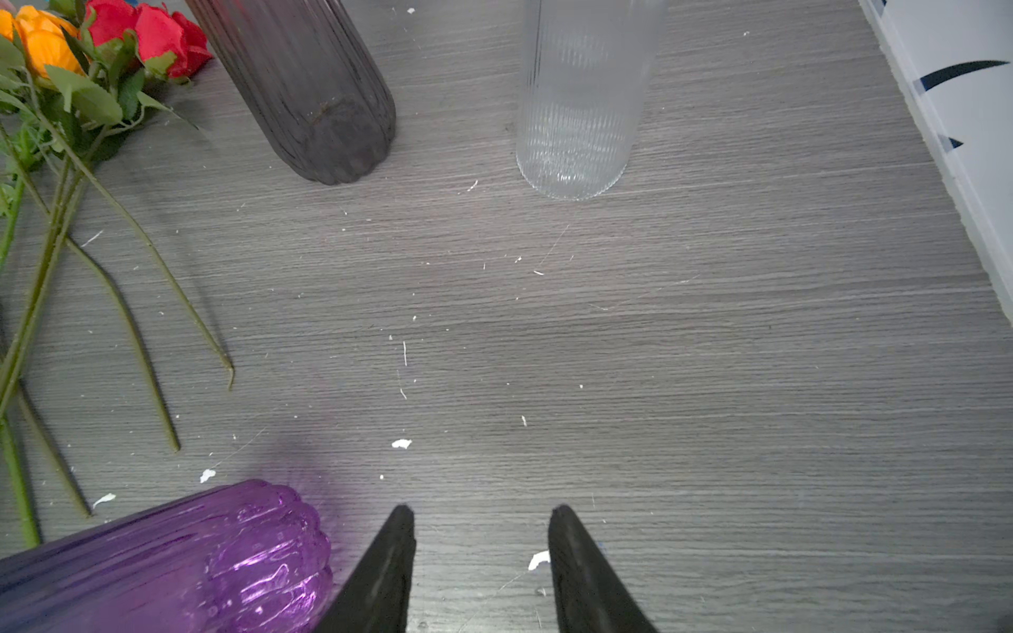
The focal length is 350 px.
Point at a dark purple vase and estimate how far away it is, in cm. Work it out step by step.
Location: (306, 93)
Endpoints: (246, 104), (362, 39)
Apparent size = sqrt((362 - 246)^2 + (104 - 39)^2) = 133 px
Actual size ≈ 8.8 cm
Depth = focal length * actual size / apparent size = 350 * 8.8 / 133 = 23.2 cm
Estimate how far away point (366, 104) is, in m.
0.262
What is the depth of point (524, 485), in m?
0.216
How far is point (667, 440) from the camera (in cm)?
21.2
